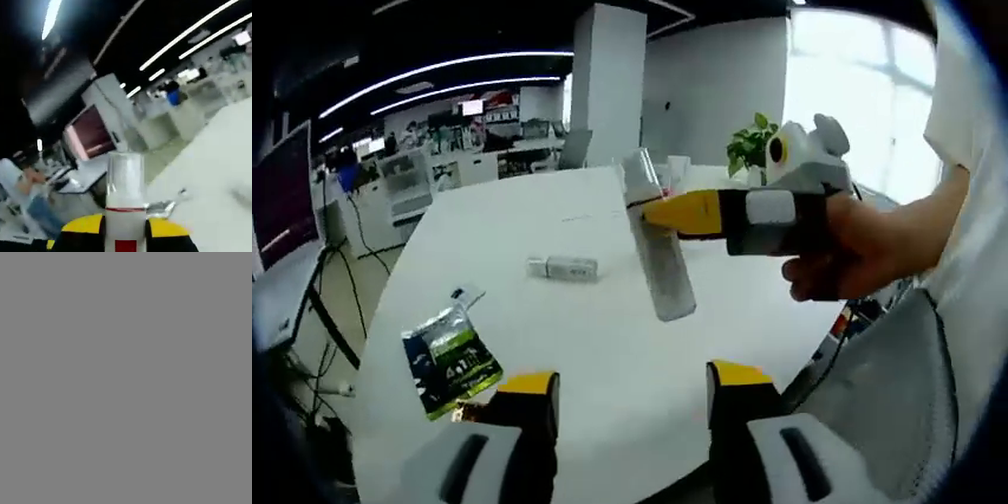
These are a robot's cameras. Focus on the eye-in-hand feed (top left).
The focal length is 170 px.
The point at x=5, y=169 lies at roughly ninety-five centimetres from the camera.
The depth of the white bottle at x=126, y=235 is nine centimetres.
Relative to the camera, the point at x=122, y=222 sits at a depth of nine centimetres.
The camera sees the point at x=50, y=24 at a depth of one hundred sixty-seven centimetres.
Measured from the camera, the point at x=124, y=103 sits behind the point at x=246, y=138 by four hundred seventeen centimetres.
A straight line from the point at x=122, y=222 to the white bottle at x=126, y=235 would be one centimetre long.
